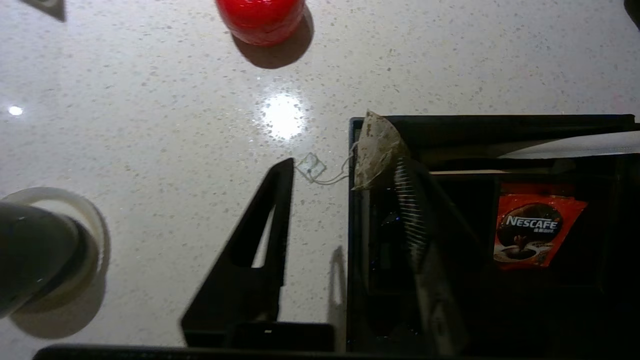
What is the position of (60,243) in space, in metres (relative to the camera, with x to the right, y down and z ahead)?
(-0.211, 0.050, 0.256)

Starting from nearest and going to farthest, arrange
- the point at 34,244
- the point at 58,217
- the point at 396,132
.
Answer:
the point at 396,132 < the point at 34,244 < the point at 58,217

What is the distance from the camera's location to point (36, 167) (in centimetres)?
29.7

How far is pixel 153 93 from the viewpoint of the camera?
0.30m

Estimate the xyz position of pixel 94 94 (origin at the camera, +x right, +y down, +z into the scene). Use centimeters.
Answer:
(-21.5, -8.3, 30.1)

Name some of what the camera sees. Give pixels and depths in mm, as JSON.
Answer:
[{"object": "grey-beige tea bag", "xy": [375, 149], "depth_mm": 188}]

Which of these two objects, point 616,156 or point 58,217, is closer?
point 616,156

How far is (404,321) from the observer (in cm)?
27.7

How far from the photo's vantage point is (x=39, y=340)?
287mm

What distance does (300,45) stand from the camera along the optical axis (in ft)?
0.99

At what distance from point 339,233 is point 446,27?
0.712 feet

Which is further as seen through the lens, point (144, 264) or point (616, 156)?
point (144, 264)

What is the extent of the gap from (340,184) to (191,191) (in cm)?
13.6

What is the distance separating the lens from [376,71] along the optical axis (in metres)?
0.30

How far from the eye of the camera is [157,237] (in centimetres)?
29.2

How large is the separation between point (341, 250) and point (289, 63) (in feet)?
0.59

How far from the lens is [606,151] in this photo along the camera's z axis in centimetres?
20.3

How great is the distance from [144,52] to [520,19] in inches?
14.06
